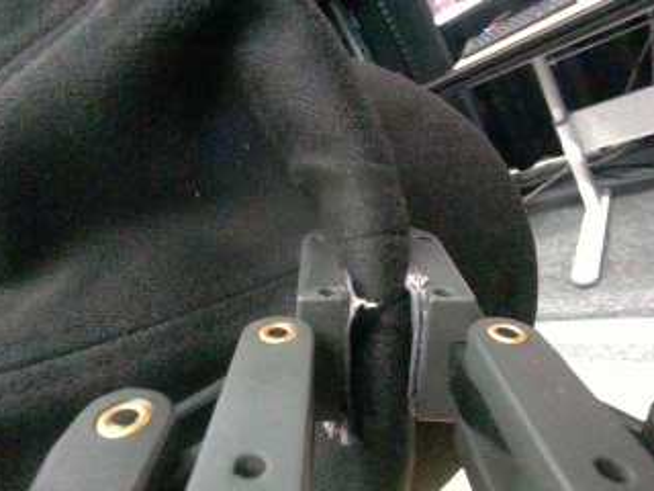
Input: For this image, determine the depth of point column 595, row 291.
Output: 1.31 meters
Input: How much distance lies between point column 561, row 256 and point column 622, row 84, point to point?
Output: 0.66 meters
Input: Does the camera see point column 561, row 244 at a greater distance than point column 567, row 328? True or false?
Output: True
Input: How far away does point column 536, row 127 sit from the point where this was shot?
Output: 1.91 meters
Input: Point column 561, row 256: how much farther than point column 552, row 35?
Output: 0.65 meters
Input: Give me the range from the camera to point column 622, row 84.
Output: 1.58 meters
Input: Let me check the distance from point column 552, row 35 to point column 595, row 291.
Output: 0.78 meters
